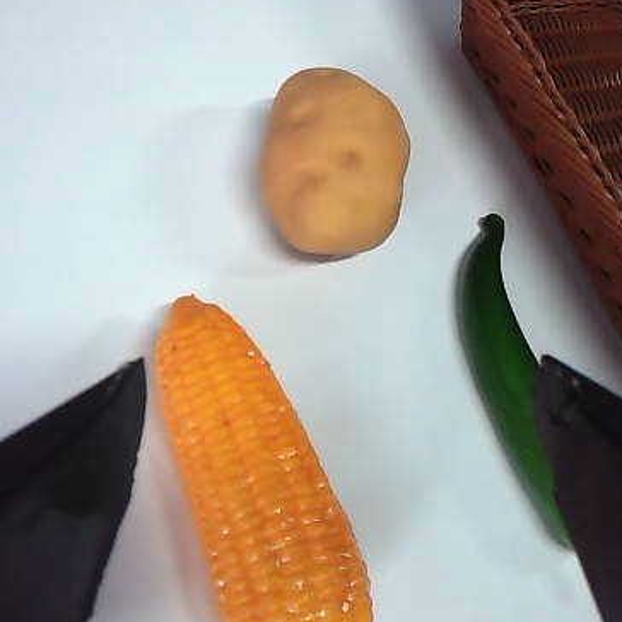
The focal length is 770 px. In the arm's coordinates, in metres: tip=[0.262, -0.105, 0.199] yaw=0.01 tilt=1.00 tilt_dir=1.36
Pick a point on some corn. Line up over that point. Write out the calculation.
Corn: at (262, 474)
Going straight down, the gripper lands at: (201, 555)
Error right in the image ≈ 0.014 m
Error up in the image ≈ 0.021 m
Image right, in the arm's axes = (cos(yaw), sin(yaw)) = (cos(0.01), sin(0.01)) = (1.000, 0.010)
Image up, in the arm's axes = (-sin(yaw), cos(yaw)) = (-0.010, 1.000)
Move = error right × image right + error up × image up = 0.014 × (1.000, 0.010) + 0.021 × (-0.010, 1.000) = (0.014, 0.021) m
New position = tip + move = (0.262, -0.105) + (0.014, 0.021) = (0.276, -0.084) m
Distance to move = √(0.014² + 0.021²) = 0.025 m
Already lined up (within 0.02 m)? 0.025 ≥ 0.02, so no
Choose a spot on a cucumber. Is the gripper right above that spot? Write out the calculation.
Cucumber: at (508, 371)
Going straight down, the gripper lands at: (201, 555)
Error right in the image ≈ 0.126 m
Error up in the image ≈ 0.083 m
Image right, in the arm's axes = (cos(yaw), sin(yaw)) = (cos(0.01), sin(0.01)) = (1.000, 0.010)
Image up, in the arm's axes = (-sin(yaw), cos(yaw)) = (-0.010, 1.000)
Move = error right × image right + error up × image up = 0.126 × (1.000, 0.010) + 0.083 × (-0.010, 1.000) = (0.125, 0.084) m
New position = tip + move = (0.262, -0.105) + (0.125, 0.084) = (0.387, -0.021) m
Distance to move = √(0.125² + 0.084²) = 0.151 m
Lined up (within 0.02 m)? 0.151 ≥ 0.02, so no
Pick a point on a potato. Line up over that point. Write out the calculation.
Potato: at (332, 159)
Going straight down, the gripper lands at: (201, 555)
Error right in the image ≈ 0.033 m
Error up in the image ≈ 0.144 m
Image right, in the arm's axes = (cos(yaw), sin(yaw)) = (cos(0.01), sin(0.01)) = (1.000, 0.010)
Image up, in the arm's axes = (-sin(yaw), cos(yaw)) = (-0.010, 1.000)
Move = error right × image right + error up × image up = 0.033 × (1.000, 0.010) + 0.144 × (-0.010, 1.000) = (0.032, 0.144) m
New position = tip + move = (0.262, -0.105) + (0.032, 0.144) = (0.294, 0.039) m
Distance to move = √(0.032² + 0.144²) = 0.148 m
Already lined up (within 0.02 m)? 0.148 ≥ 0.02, so no
